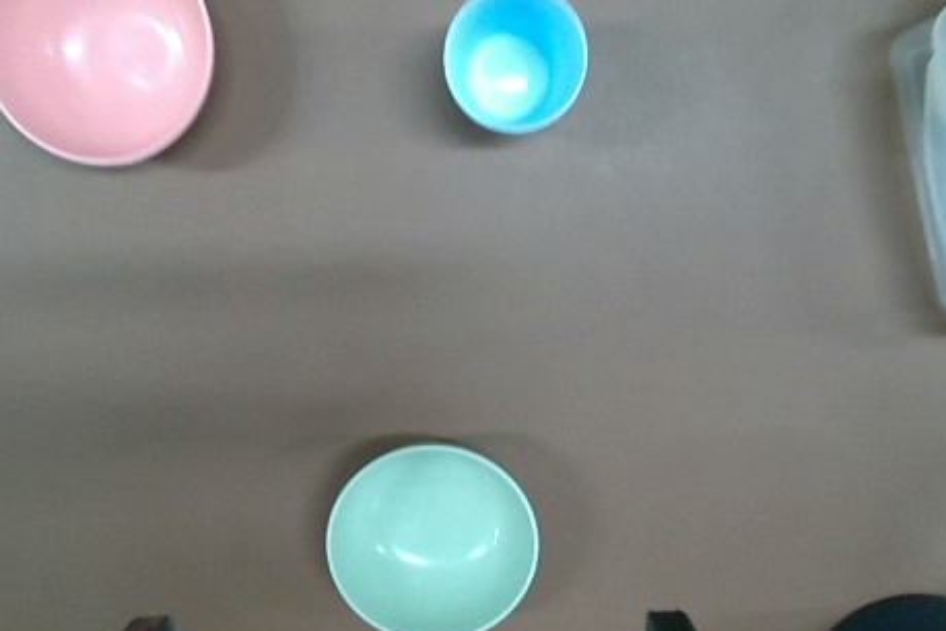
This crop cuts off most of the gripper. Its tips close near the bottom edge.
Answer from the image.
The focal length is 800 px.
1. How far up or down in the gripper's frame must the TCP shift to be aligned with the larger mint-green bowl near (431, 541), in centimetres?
13.1 cm down
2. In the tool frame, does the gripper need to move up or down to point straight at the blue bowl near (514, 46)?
up
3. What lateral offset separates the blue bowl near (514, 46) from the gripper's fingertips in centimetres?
4.3 cm to the right
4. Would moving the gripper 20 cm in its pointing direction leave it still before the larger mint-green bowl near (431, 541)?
yes
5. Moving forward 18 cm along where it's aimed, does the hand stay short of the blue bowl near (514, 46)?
yes
